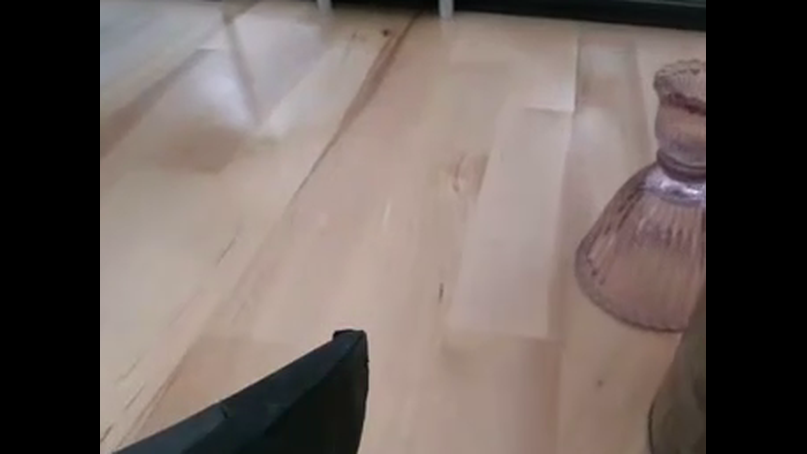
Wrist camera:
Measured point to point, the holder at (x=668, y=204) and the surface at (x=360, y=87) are 24.4 centimeters apart.
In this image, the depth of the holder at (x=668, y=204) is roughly 20.7 centimeters.
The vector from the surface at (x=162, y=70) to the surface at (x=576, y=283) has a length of 33.2 centimeters.
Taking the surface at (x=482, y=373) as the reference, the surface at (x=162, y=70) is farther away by 22.3 centimeters.
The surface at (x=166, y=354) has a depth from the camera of 22.9 centimeters.
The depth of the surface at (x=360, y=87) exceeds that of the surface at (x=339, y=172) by 7.9 centimeters.
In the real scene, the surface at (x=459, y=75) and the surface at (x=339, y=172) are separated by 13.9 centimeters, point to point.
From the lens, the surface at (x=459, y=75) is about 40.8 centimeters away.
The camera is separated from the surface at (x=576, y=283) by 24.1 centimeters.
